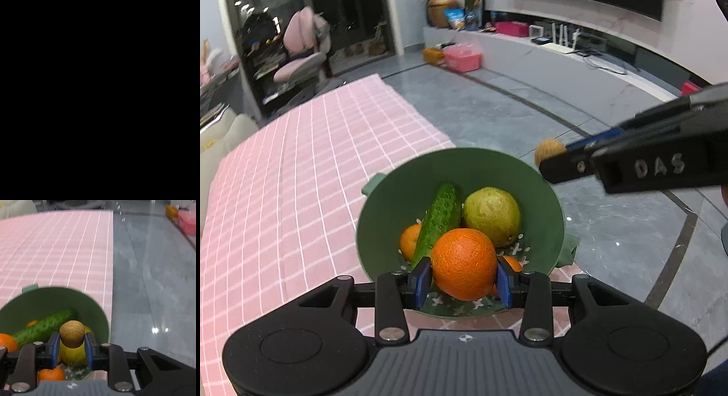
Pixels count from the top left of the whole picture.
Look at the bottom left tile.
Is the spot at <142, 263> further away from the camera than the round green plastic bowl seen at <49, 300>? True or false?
True.

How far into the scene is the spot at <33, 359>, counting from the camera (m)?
Looks like 0.080 m.

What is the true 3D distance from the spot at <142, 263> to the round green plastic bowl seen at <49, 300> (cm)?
~100.9 cm

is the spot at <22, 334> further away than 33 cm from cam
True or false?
False.

